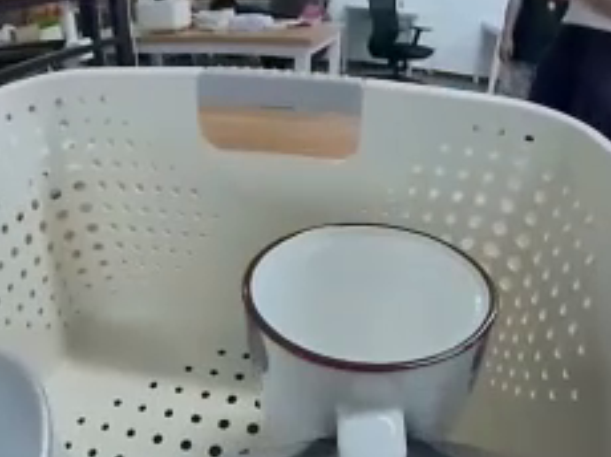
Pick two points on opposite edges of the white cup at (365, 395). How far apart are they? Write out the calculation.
True span ≈ 5.8 cm
Opposite edges: (254, 352), (447, 427)
Apparent span = √((447 - 254)² + (427 - 352)²) = 207 px
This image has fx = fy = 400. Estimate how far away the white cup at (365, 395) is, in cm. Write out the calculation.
Distance = focal length · true span / apparent span = 400 · 5.8 / 207 = 11.2 cm
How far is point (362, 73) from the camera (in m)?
4.266
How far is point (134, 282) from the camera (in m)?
0.191
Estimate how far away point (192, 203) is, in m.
0.176
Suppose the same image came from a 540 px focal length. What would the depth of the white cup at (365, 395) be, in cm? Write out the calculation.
Distance = focal length · true span / apparent span = 540 · 5.8 / 207 = 15.1 cm
